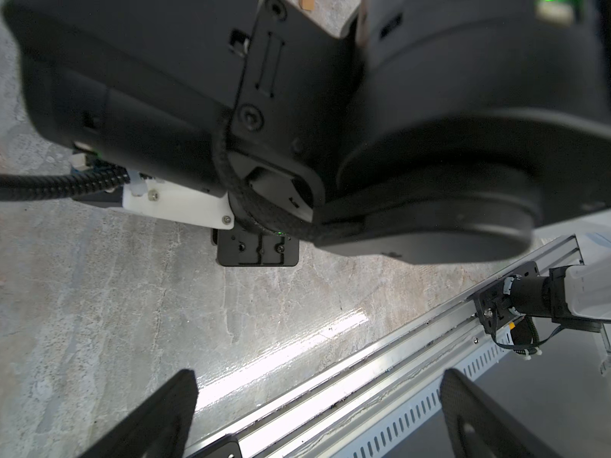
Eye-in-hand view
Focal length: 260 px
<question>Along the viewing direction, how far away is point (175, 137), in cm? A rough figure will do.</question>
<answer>about 8 cm</answer>
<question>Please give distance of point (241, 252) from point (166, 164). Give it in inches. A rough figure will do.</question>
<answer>about 4 in</answer>
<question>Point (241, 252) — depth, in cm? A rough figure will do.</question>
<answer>about 20 cm</answer>
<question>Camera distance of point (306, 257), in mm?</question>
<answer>about 330 mm</answer>
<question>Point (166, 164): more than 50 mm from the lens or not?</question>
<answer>yes</answer>
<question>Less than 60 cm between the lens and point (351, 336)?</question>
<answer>yes</answer>
